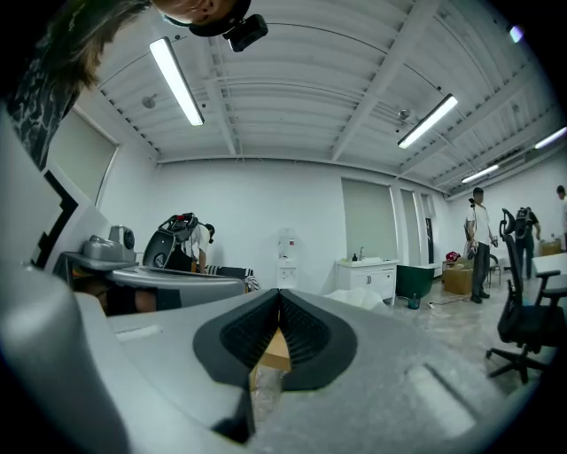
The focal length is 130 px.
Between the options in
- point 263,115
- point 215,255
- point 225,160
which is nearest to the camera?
point 263,115

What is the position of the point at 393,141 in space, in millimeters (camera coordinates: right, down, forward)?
(2072, -1506, 1775)

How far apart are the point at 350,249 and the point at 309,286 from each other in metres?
1.038

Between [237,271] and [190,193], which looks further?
[190,193]

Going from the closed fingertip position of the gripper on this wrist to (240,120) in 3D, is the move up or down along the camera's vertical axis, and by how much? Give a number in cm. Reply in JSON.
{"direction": "up", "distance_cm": 163.6}

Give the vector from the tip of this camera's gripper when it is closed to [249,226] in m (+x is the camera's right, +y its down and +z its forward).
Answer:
(-0.517, -0.007, 2.124)

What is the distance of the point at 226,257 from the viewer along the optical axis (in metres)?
2.118

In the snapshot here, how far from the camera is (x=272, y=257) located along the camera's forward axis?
216.1 cm

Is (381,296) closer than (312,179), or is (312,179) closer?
(381,296)

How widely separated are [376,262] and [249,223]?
214.7cm

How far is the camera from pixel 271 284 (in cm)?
208.0

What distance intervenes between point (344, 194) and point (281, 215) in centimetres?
139.7

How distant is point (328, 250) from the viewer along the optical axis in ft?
7.322

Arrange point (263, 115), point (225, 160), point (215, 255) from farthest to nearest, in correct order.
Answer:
point (225, 160) → point (215, 255) → point (263, 115)

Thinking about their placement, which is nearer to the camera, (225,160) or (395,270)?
(395,270)

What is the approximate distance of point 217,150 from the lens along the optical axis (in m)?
2.246

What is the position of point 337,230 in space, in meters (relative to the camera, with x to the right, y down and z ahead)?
(1.025, 0.129, 2.307)

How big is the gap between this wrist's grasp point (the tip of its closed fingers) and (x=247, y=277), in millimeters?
1932

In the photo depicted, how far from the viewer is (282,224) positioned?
2269mm

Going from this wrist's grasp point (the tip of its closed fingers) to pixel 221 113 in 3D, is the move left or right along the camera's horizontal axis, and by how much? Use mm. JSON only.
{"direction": "left", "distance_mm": 773}

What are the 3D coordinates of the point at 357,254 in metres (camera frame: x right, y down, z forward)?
(1.483, 0.581, 2.335)

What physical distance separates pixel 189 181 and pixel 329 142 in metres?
2.765

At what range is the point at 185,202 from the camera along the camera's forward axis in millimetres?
2222

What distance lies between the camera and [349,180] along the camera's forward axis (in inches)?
104.23

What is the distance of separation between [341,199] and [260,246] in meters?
1.748

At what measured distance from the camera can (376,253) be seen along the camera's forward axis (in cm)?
237.8

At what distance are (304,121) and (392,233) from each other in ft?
9.506
